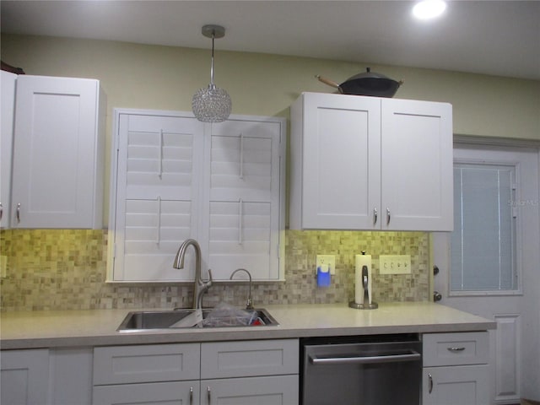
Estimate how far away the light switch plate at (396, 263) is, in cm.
252.9
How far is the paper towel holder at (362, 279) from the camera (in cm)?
233.0
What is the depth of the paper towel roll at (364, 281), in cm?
235.0
